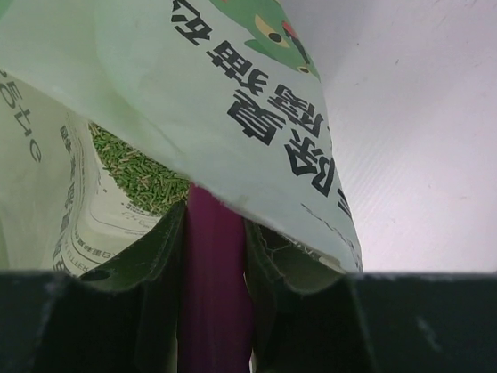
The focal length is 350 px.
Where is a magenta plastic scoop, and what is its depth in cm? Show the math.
Position in the image: (213, 293)
Opposite edges: (183, 283), (245, 286)
Apparent size = √((245 − 183)² + (286 − 283)²) = 62 px
Physical size ≈ 1.9 cm
Depth = focal length × physical size ÷ apparent size = 350 × 1.9 ÷ 62 = 10.7 cm
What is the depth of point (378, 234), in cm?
33.9
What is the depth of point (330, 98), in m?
0.296
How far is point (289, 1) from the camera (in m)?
0.273
